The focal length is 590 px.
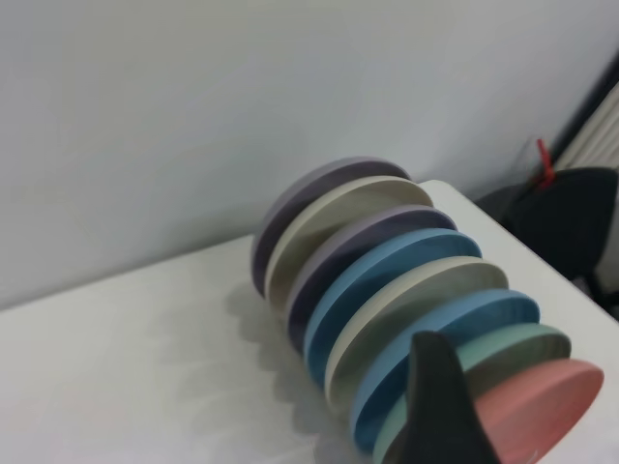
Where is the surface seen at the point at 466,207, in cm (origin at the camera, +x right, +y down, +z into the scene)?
(21.5, -4.6, 84.8)

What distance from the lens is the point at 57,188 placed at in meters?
0.487

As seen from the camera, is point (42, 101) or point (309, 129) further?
point (309, 129)

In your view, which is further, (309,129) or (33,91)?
(309,129)

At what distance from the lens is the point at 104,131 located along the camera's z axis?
47.0cm

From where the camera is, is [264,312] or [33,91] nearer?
[33,91]

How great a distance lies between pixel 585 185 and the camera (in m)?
1.068

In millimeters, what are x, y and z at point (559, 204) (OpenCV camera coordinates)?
(445, -64, 1091)

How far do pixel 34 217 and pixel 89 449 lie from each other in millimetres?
192

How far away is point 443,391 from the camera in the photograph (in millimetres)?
99

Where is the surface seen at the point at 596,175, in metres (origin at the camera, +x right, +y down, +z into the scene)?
(0.497, -0.113, 1.060)

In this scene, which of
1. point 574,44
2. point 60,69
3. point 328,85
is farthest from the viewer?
point 574,44

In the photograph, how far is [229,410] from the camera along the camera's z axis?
1.731 feet

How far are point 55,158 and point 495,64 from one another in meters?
0.517

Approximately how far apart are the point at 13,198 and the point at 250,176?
0.739ft

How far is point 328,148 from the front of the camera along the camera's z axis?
658 mm

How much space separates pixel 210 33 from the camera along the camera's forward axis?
45.6cm

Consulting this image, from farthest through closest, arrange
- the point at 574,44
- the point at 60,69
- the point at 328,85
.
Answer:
1. the point at 574,44
2. the point at 328,85
3. the point at 60,69

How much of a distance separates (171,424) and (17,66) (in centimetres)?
30.0

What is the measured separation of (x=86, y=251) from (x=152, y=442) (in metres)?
0.189

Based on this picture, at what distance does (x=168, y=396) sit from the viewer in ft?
1.699

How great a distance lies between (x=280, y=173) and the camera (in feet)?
2.099

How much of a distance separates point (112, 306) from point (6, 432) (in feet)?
0.478
